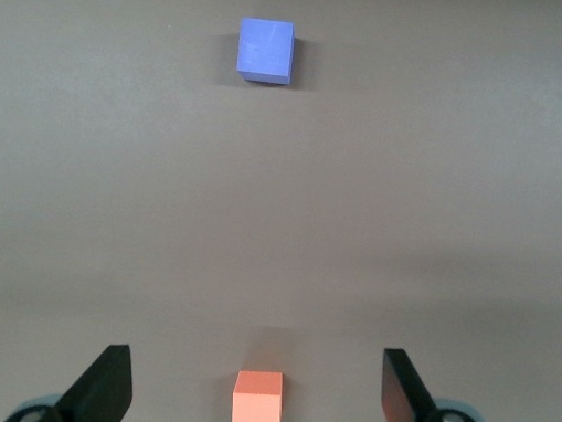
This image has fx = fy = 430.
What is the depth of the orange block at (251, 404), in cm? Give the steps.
Real size ≈ 6.3 cm
Endpoints: (231, 404), (281, 406)
Size in the image = √((281 - 231)² + (406 - 404)²) = 50 px
Depth = focal length × real size / size in the image = 430 × 6.3 / 50 = 54.2 cm
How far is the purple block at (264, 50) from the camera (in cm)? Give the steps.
Real size ≈ 6.3 cm
Endpoints: (237, 48), (292, 53)
Size in the image = √((292 - 237)² + (53 - 48)²) = 55 px
Depth = focal length × real size / size in the image = 430 × 6.3 / 55 = 49.3 cm
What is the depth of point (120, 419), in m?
0.142
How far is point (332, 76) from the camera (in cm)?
54.5
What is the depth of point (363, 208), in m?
0.562
